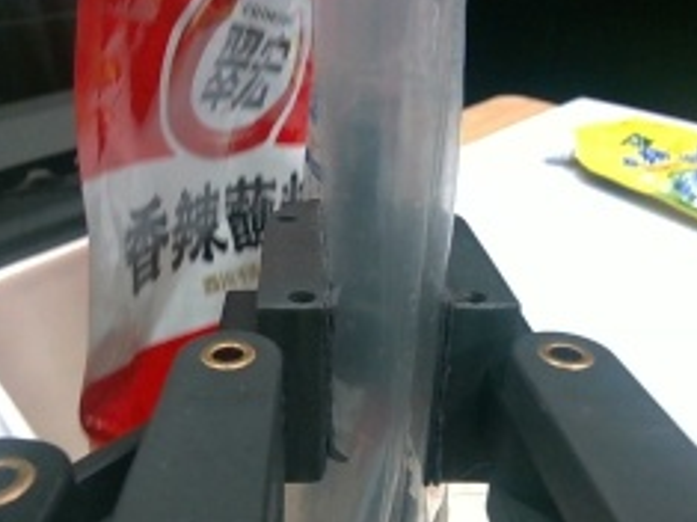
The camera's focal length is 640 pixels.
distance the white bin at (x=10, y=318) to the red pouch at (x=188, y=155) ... 0.08 meters.
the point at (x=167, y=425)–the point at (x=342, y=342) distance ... 0.03 meters.
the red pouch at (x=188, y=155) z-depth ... 0.20 meters.
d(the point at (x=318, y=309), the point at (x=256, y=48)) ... 0.15 meters.
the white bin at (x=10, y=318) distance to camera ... 0.19 meters.
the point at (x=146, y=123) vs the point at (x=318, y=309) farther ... The point at (x=146, y=123).
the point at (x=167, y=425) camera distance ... 0.06 meters.
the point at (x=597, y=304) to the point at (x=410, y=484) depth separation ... 0.27 meters.
